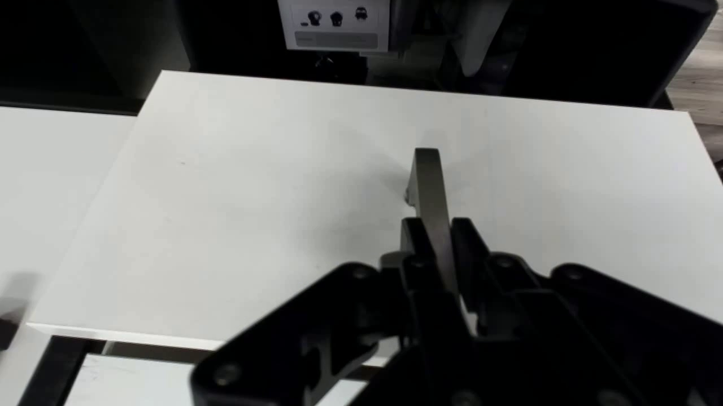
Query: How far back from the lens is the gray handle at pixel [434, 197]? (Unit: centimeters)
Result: 18.0 cm
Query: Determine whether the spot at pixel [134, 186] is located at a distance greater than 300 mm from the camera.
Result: nope
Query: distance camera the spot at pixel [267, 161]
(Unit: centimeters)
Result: 22.3 cm
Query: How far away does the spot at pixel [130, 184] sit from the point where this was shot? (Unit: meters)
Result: 0.211 m
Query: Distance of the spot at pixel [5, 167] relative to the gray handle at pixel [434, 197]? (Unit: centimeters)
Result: 29.0 cm
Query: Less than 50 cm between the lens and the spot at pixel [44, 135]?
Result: yep
